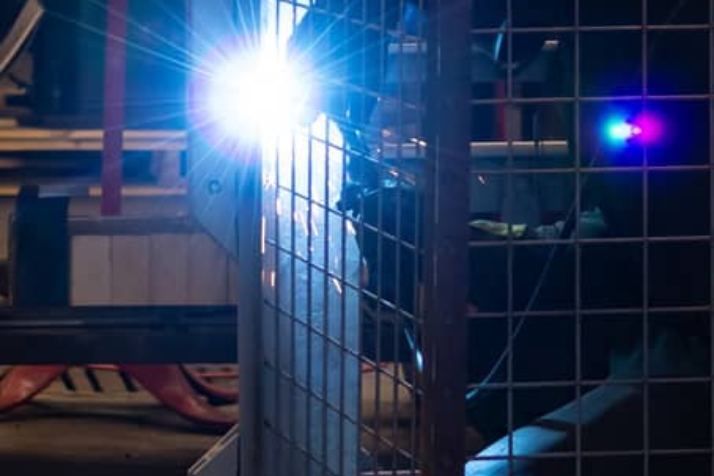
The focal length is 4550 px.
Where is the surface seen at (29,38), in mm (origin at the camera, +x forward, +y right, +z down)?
(12315, -886, -540)

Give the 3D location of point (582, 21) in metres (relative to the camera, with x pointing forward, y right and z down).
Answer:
(4.87, 0.24, -0.23)

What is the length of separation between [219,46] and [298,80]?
572 millimetres

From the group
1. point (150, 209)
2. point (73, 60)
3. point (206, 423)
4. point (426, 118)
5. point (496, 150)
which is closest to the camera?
point (426, 118)

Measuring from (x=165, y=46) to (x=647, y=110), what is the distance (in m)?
8.53

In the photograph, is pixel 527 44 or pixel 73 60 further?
pixel 73 60

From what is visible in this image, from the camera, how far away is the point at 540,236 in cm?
488

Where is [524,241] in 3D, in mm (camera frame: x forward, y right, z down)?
(4436, 163, 3)

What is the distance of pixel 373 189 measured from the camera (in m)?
4.74

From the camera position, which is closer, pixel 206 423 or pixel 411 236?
pixel 411 236

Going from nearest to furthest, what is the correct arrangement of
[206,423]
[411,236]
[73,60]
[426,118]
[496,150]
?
1. [426,118]
2. [411,236]
3. [496,150]
4. [206,423]
5. [73,60]

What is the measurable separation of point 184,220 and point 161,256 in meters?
0.10

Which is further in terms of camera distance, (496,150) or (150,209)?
(150,209)

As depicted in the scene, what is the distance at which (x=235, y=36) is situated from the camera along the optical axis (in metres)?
5.51

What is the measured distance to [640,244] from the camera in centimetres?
451

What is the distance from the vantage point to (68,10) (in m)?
13.4

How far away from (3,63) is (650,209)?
23.1ft

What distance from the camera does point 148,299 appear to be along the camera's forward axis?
807 centimetres

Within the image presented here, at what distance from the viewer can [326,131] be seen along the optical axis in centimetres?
480

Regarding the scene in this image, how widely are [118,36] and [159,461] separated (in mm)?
2346

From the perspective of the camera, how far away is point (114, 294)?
26.2 feet

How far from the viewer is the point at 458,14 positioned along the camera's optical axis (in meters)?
4.02

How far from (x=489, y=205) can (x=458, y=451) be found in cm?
284
